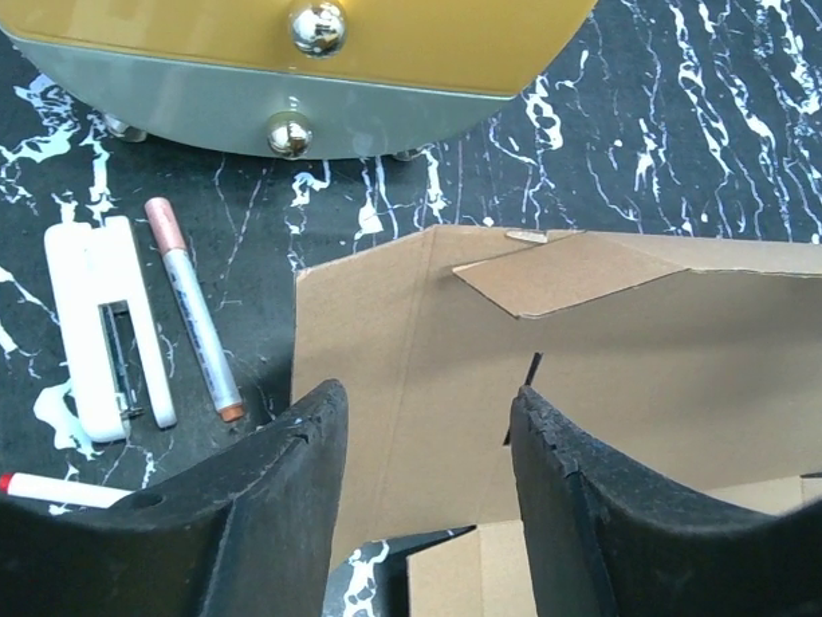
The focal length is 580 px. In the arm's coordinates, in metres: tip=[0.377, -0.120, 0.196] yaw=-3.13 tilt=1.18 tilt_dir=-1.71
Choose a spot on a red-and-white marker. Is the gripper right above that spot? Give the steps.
Red-and-white marker: pixel (26, 486)
Where the gripper would land: (312, 444)
Offset right in the image ≈ -0.127 m
Offset up in the image ≈ -0.024 m
Image right, in the arm's axes = (cos(yaw), sin(yaw)) = (cos(-3.13), sin(-3.13)) = (-1.000, -0.012)
Image up, in the arm's axes = (-sin(yaw), cos(yaw)) = (0.012, -1.000)
Move = offset right × image right + offset up × image up = -0.127 × (-1.000, -0.012) + (-0.024) × (0.012, -1.000) = (0.127, 0.026) m
Goal = tip + move = (0.377, -0.120) + (0.127, 0.026) = (0.504, -0.094) m
Length of the move = √(0.127² + 0.026²) = 0.130 m
Lined up (within 0.02 m)? 0.130 ≥ 0.02, so no
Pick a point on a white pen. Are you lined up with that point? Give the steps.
White pen: pixel (160, 213)
Where the gripper would land: (312, 444)
Offset right in the image ≈ -0.088 m
Offset up in the image ≈ 0.114 m
Image right, in the arm's axes = (cos(yaw), sin(yaw)) = (cos(-3.13), sin(-3.13)) = (-1.000, -0.012)
Image up, in the arm's axes = (-sin(yaw), cos(yaw)) = (0.012, -1.000)
Move = offset right × image right + offset up × image up = -0.088 × (-1.000, -0.012) + 0.114 × (0.012, -1.000) = (0.089, -0.113) m
Goal = tip + move = (0.377, -0.120) + (0.089, -0.113) = (0.466, -0.233) m
Length of the move = √(0.089² + (-0.113)²) = 0.144 m
Lined up (within 0.02 m)? 0.144 ≥ 0.02, so no
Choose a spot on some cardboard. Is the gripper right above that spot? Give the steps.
Cardboard: pixel (756, 361)
Where the gripper would land: (312, 444)
Offset right in the image ≈ 0.221 m
Offset up in the image ≈ 0.044 m
Image right, in the arm's axes = (cos(yaw), sin(yaw)) = (cos(-3.13), sin(-3.13)) = (-1.000, -0.012)
Image up, in the arm's axes = (-sin(yaw), cos(yaw)) = (0.012, -1.000)
Move = offset right × image right + offset up × image up = 0.221 × (-1.000, -0.012) + 0.044 × (0.012, -1.000) = (-0.220, -0.047) m
Goal = tip + move = (0.377, -0.120) + (-0.220, -0.047) = (0.157, -0.167) m
Length of the move = √((-0.220)² + (-0.047)²) = 0.225 m
Lined up (within 0.02 m)? 0.225 ≥ 0.02, so no
